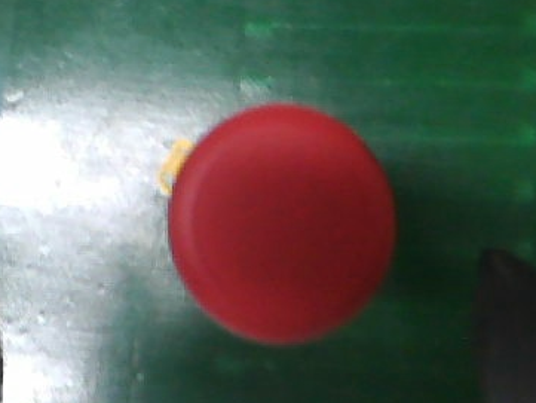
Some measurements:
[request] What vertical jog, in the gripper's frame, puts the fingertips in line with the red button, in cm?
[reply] up by 0.5
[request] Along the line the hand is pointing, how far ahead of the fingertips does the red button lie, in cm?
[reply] 2.2
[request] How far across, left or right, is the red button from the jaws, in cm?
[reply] right by 0.7
